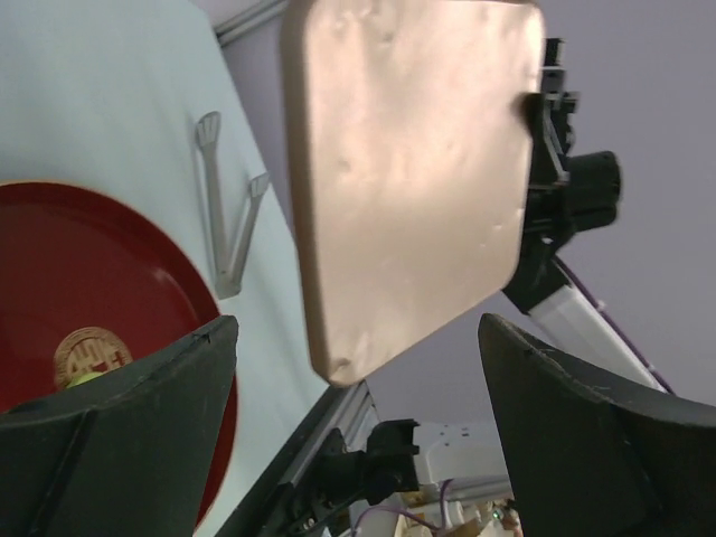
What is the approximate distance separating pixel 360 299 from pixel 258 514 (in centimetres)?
38.0

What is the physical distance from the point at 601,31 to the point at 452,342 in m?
0.597

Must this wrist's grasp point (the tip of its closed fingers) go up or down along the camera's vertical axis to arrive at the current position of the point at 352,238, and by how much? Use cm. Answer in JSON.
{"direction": "up", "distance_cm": 3.3}

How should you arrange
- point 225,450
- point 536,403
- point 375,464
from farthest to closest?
point 375,464, point 225,450, point 536,403

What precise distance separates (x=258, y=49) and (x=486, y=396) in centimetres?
81.6

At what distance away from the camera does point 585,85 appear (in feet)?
2.411

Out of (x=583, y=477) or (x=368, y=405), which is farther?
(x=368, y=405)

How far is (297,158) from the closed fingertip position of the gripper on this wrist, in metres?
0.072

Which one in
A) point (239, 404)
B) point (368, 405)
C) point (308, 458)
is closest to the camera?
point (239, 404)

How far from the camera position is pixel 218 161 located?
645mm

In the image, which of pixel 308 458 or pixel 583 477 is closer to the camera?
pixel 583 477

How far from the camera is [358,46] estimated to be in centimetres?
17.2

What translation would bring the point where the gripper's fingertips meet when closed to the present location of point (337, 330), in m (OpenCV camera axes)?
(-0.010, 0.011, 0.062)

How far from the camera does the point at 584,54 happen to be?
727 millimetres

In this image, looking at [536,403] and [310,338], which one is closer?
[536,403]

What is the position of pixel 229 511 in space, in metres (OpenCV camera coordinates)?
(-0.132, 0.240, 0.434)

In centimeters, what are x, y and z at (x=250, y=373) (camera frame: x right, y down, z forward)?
(-14.0, 12.7, 54.7)

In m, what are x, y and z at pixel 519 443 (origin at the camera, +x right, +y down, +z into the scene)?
(0.040, 0.044, 0.111)

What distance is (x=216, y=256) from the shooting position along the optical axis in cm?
55.1

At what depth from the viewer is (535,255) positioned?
42.1 centimetres

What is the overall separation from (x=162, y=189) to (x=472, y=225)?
1.274 ft

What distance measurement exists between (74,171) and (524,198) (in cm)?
38.7

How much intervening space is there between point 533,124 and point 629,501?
256mm

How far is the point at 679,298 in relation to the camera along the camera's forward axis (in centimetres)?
76.4

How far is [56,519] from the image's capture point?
0.215ft

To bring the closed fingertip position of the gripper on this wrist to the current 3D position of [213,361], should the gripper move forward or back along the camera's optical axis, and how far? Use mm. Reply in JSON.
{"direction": "back", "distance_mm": 24}

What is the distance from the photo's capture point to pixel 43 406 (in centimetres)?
7.5
